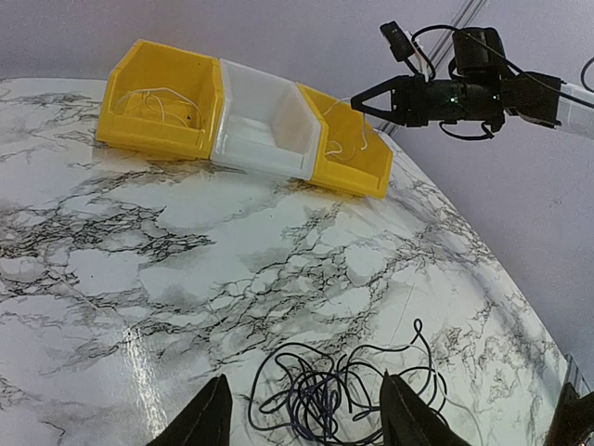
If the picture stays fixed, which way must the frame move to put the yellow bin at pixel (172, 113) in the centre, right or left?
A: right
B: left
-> B
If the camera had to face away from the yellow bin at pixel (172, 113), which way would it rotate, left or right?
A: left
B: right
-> B
